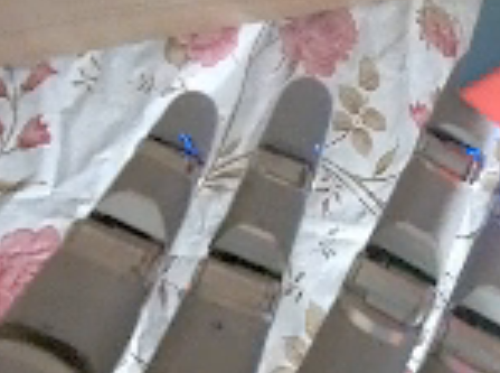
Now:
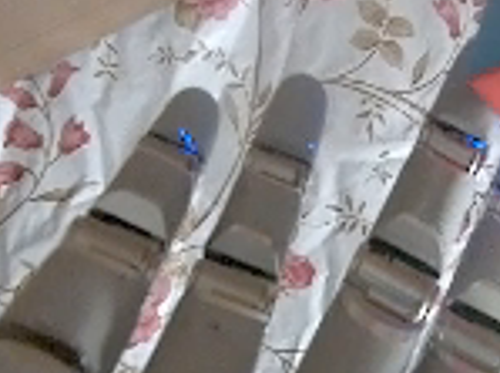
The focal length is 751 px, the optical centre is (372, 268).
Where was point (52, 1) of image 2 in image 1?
[47, 0]
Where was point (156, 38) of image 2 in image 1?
[140, 66]
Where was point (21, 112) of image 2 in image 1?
out of view
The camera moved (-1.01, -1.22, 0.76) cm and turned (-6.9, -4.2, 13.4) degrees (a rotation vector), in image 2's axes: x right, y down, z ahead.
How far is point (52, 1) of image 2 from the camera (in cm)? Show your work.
Match in image 1: (47, 0)
Lens distortion: small, but non-square pixels can throw off triangulation
Depth ≈ 40.4 cm
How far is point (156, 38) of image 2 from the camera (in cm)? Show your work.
Match in image 1: (140, 66)
Lens distortion: small, but non-square pixels can throw off triangulation
Depth ≈ 51.1 cm
